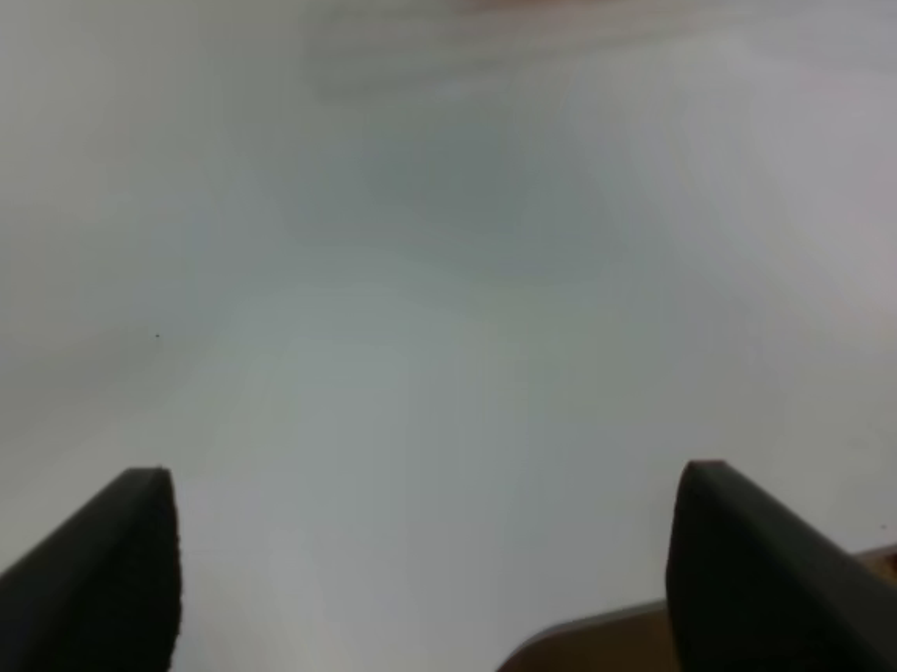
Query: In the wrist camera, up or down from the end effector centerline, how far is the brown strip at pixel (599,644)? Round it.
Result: Down by 17 cm.
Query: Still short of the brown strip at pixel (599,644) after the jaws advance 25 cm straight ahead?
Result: Nope.
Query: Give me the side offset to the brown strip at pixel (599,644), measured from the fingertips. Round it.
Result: Right by 7 cm.
